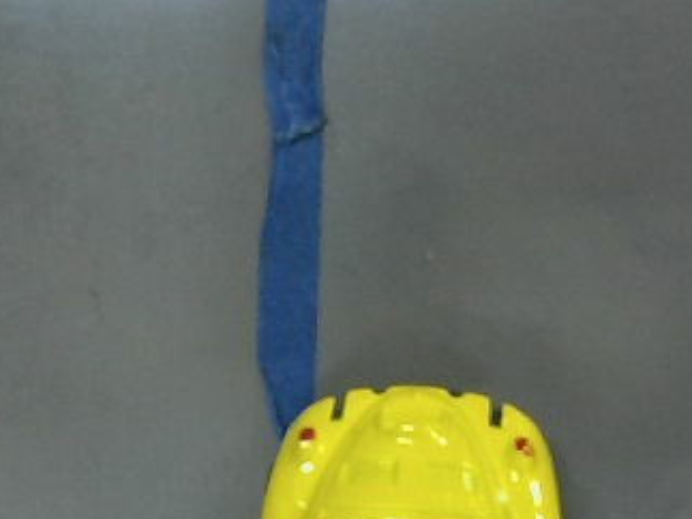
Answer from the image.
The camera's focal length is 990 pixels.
1. How far off is the point at x=37, y=93 from whoever took this picture? A rough figure will do. Don't use digits.
seven inches
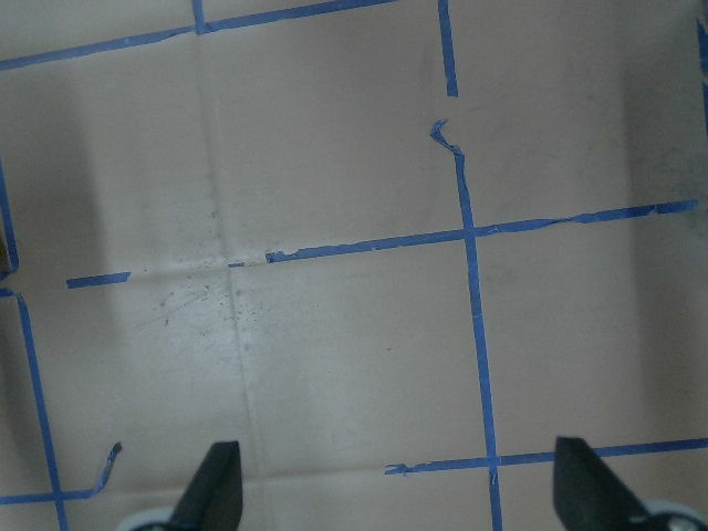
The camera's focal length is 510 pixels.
2. How far off is the point at x=31, y=470 from whoever took this picture? A rough figure will do. Don't use digits.
twenty-three inches
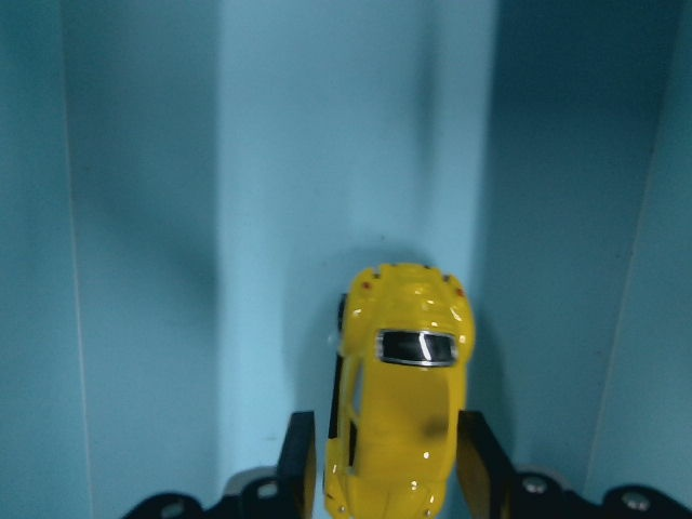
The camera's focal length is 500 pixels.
3. How far off is the point at x=465, y=204 from whoever took this picture? A rough figure will do. Don't use digits.
seven inches
